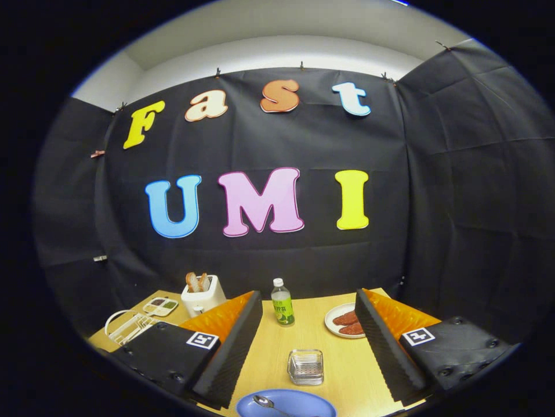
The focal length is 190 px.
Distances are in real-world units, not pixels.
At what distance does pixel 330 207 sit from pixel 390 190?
31.9 centimetres

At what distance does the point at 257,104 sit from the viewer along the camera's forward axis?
78.0cm

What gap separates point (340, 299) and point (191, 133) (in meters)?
1.06

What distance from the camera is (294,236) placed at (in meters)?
0.77

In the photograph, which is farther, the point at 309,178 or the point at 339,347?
the point at 309,178

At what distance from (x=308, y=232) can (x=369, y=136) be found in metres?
0.60

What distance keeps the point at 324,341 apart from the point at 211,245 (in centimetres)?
60.6

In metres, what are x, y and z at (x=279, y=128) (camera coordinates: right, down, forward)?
(-0.006, -0.407, 0.781)

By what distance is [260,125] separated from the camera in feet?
2.55

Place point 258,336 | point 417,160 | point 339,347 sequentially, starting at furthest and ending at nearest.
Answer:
point 417,160 > point 258,336 > point 339,347

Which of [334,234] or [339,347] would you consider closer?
[339,347]

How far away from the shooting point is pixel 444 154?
0.56m

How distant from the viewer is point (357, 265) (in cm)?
77.9

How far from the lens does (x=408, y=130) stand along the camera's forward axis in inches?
29.72

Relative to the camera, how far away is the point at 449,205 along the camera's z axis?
563mm

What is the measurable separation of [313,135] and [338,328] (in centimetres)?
86.9

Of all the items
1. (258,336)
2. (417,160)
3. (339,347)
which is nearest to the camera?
(339,347)

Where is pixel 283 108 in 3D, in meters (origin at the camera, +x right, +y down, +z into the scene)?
(0.008, -0.549, 0.793)

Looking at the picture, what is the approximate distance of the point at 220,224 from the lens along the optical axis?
77.1 cm

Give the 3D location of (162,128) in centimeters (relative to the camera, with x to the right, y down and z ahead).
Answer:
(-62.5, -47.8, 77.2)

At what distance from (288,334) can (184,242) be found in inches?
23.79

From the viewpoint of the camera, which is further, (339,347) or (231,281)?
(231,281)

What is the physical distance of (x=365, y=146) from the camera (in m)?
0.78
